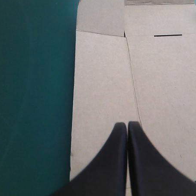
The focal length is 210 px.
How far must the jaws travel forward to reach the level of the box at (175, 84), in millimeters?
About 223 millimeters along the axis.
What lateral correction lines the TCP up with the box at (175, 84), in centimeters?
Best guess: 8.2 centimeters right.
